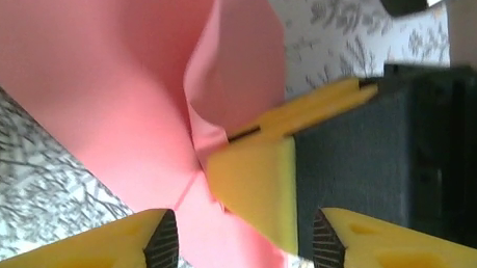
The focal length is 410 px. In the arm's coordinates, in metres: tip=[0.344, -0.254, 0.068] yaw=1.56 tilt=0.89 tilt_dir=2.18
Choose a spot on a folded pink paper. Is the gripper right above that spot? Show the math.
Folded pink paper: pixel (108, 5)
Spot straight below the gripper: (131, 189)
Gap right in the picture: about -0.009 m
Gap up in the picture: about 0.058 m
Picture right, in the arm's axes = (cos(yaw), sin(yaw)) = (cos(1.56), sin(1.56)) = (0.011, 1.000)
Picture up, in the arm's axes = (-sin(yaw), cos(yaw)) = (-1.000, 0.011)
Move = gap right * picture right + gap up * picture up = -0.009 * (0.011, 1.000) + 0.058 * (-1.000, 0.011) = (-0.058, -0.008) m
Goal = tip + move = (0.344, -0.254) + (-0.058, -0.008) = (0.286, -0.262) m
Distance to move = sqrt((-0.058)^2 + (-0.008)^2) = 0.059 m
Lined up (within 0.02 m)? 0.059 >= 0.02, so no
